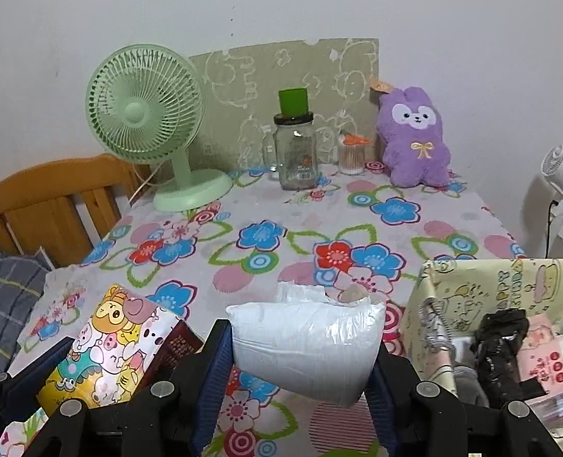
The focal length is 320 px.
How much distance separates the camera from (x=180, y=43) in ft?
1.930

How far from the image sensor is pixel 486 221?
43.6 centimetres

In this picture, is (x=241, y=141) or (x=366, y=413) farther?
(x=241, y=141)

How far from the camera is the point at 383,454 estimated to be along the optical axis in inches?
7.35

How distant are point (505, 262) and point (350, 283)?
7.33 inches

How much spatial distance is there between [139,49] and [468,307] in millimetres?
552

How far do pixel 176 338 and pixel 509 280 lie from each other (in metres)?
0.253

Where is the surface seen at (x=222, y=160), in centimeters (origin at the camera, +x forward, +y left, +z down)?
(73.3, 14.2, -16.3)

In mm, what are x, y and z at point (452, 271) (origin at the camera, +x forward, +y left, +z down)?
(219, -133, 32)

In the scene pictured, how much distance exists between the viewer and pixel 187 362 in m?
0.088

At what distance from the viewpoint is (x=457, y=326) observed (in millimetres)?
242

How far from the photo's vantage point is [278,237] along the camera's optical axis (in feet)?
1.511

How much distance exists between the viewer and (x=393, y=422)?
0.210ft

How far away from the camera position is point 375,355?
87mm

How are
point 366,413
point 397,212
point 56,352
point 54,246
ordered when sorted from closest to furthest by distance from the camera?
point 56,352 < point 366,413 < point 397,212 < point 54,246

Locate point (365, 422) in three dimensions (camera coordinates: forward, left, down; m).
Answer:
(0.214, -0.067, 0.156)

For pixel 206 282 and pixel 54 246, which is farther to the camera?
pixel 54 246

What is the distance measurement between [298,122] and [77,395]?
51.7cm

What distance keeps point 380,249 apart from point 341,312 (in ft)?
1.102

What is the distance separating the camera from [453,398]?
0.211ft

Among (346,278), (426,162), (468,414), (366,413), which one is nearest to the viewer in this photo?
(468,414)

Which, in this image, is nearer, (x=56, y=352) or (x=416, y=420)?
(x=416, y=420)

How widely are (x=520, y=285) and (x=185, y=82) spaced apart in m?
0.513
